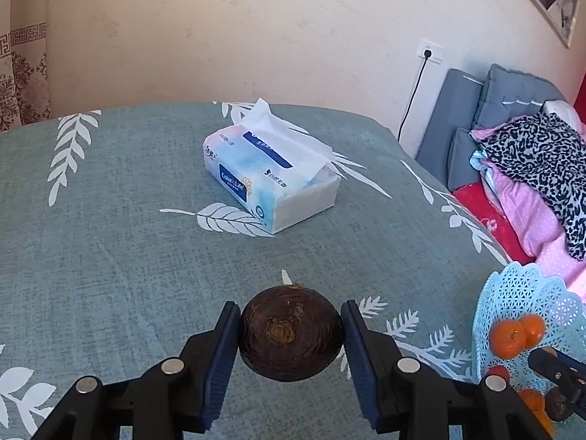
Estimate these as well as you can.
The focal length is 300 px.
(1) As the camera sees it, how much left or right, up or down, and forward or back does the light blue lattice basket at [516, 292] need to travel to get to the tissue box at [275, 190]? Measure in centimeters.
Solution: 25.3 cm to the left; 9.9 cm up; 0.9 cm forward
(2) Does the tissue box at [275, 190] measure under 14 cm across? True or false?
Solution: True
